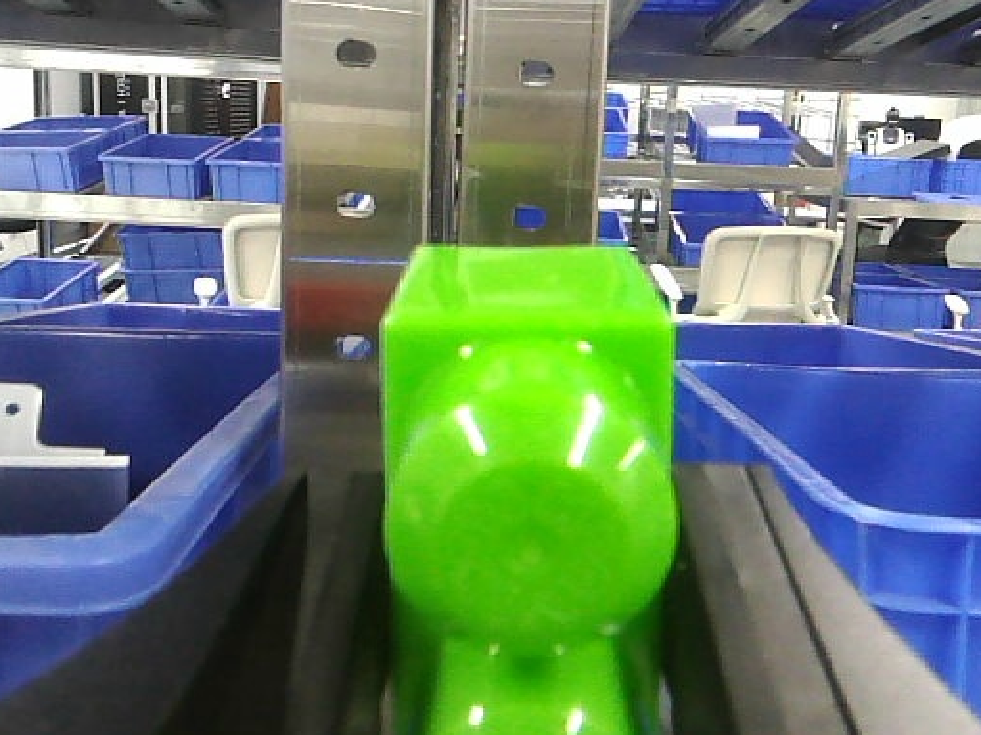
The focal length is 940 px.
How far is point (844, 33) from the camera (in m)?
1.00
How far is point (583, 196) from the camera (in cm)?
35.6
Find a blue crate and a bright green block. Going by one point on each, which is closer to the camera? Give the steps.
Blue crate: at (182, 402), depth ≈ 59.0 cm
Bright green block: at (527, 355), depth ≈ 9.8 cm
Compare the depths: 9.8 < 59.0
Closer: bright green block
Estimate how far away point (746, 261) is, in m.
2.65
